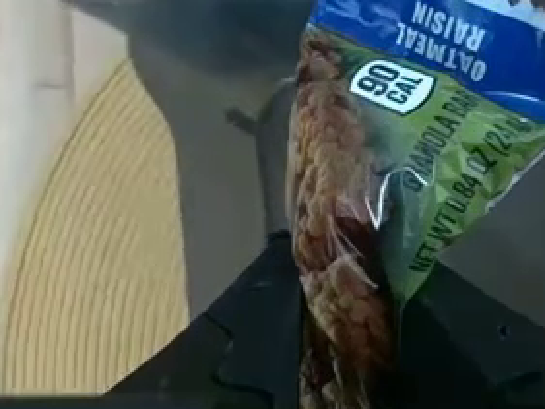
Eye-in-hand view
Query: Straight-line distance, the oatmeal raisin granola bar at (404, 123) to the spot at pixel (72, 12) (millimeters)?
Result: 258 millimeters
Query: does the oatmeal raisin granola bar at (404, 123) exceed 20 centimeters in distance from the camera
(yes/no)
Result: No
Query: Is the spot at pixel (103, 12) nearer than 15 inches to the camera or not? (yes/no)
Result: Yes
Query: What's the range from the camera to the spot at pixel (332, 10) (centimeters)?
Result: 9.0 centimeters
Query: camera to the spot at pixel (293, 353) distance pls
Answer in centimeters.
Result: 7.4 centimeters
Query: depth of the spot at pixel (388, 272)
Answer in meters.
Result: 0.086 meters
